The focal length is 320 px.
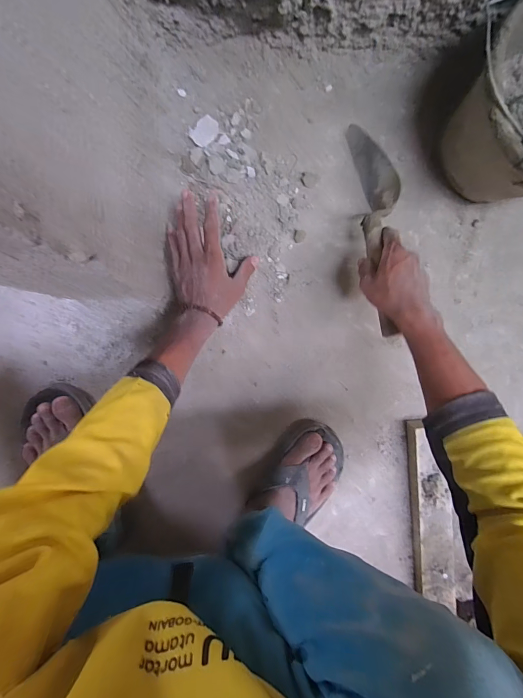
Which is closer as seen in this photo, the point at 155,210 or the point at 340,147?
the point at 155,210

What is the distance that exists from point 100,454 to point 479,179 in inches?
23.54

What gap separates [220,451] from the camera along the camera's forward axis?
1.733ft

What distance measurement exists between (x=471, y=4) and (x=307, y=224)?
33.2cm

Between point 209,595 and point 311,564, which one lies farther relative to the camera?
point 209,595

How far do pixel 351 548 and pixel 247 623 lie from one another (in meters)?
0.352

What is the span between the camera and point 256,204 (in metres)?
0.501

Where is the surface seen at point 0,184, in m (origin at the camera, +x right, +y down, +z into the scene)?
(-0.115, -0.073, 0.143)

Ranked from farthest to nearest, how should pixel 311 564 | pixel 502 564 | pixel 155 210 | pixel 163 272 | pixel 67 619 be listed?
pixel 163 272, pixel 155 210, pixel 311 564, pixel 502 564, pixel 67 619

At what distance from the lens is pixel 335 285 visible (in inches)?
21.01

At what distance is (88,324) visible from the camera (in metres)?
0.487

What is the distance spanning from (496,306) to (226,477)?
534mm

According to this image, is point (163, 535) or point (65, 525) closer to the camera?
point (65, 525)

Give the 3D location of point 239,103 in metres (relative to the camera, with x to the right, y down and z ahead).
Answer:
(-0.033, -0.365, 0.483)

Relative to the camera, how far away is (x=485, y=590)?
9.96 inches

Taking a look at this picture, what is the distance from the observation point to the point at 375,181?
49.6 cm

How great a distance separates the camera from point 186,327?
420 millimetres

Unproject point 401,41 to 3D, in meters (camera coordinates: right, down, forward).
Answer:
(0.208, -0.454, 0.480)

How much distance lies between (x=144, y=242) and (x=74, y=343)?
22.5 cm

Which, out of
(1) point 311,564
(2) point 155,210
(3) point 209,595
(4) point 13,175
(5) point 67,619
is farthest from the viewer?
(2) point 155,210

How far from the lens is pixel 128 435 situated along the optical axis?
0.323 metres

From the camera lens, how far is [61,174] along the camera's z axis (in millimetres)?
199

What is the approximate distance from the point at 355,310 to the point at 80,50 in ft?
1.460
